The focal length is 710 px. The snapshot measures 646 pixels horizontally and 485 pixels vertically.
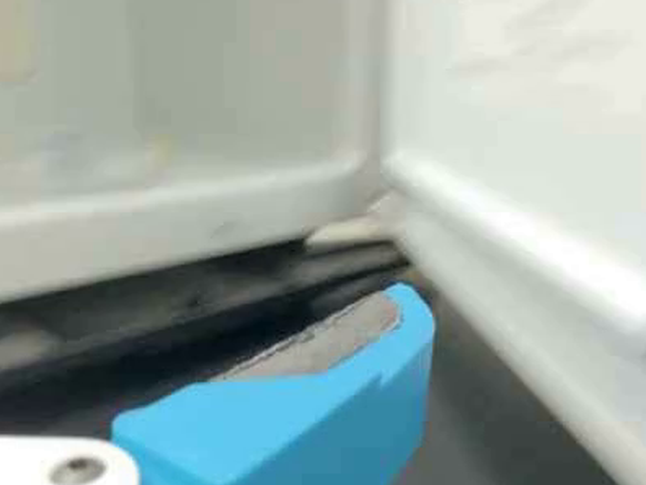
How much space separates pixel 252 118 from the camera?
1.633ft

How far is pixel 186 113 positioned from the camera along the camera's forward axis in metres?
0.56

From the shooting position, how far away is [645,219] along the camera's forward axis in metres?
0.17

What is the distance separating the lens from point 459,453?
0.27 metres

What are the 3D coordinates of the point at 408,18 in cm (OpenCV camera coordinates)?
(4.4, -11.6, 36.5)

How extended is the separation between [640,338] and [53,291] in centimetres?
24.0

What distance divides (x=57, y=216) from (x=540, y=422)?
21.7cm

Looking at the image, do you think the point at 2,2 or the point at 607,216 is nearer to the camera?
the point at 607,216

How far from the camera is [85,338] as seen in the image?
0.30m

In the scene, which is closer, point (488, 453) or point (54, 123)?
point (488, 453)

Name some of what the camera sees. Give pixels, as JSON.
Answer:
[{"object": "dish", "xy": [67, 160]}]

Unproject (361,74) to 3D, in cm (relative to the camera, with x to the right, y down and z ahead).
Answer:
(2.3, -10.0, 41.7)

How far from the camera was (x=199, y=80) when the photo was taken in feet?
1.76

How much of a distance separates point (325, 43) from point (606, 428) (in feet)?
0.99

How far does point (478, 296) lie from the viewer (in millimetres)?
288

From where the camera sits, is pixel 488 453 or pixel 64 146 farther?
pixel 64 146

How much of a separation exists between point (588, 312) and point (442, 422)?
0.351ft

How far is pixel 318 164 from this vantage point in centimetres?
42.5
